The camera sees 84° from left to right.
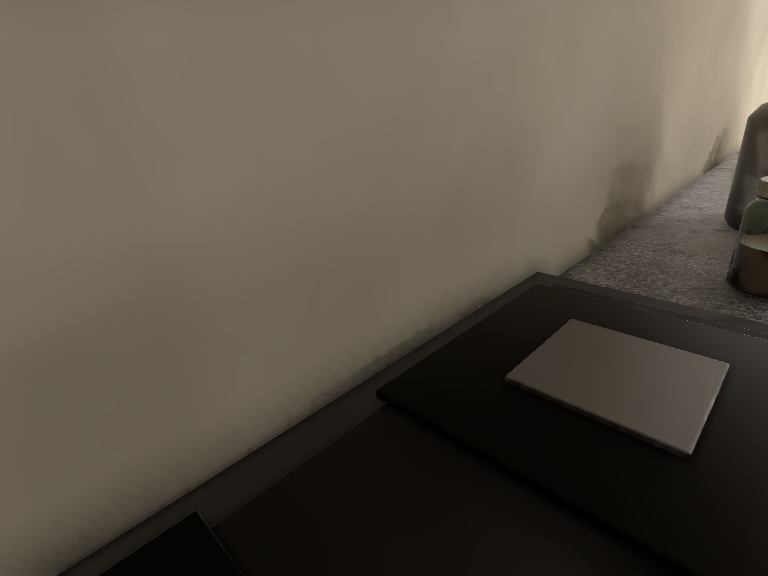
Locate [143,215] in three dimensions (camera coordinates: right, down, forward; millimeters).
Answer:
(-125, -38, 222)

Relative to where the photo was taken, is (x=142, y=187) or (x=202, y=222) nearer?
(x=142, y=187)

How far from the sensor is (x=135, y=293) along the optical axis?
0.229 meters

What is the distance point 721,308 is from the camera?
1.711ft

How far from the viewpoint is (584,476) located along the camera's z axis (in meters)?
0.244

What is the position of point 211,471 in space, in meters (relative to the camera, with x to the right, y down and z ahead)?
(-0.117, 0.124, 0.290)

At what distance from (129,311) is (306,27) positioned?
0.196 m

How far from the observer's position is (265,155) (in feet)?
0.862

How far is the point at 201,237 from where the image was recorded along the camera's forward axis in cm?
24.7

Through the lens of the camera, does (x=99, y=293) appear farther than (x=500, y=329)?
No

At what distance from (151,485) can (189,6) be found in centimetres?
26.9

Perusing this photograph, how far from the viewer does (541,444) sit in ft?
0.879

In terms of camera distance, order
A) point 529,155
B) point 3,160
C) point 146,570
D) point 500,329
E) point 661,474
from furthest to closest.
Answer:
point 529,155
point 500,329
point 661,474
point 146,570
point 3,160

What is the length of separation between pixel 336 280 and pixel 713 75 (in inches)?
47.75

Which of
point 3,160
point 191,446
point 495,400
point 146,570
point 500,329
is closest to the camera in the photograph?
point 3,160

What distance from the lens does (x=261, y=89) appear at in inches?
9.88

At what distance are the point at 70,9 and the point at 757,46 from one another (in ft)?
6.238

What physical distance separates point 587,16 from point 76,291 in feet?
1.954

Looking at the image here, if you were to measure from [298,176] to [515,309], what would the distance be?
0.862 feet

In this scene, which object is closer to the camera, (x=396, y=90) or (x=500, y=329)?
(x=396, y=90)

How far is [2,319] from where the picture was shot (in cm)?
19.2

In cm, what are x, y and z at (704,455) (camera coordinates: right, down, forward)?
(18.8, 9.8, 25.2)

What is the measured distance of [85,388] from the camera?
0.730ft
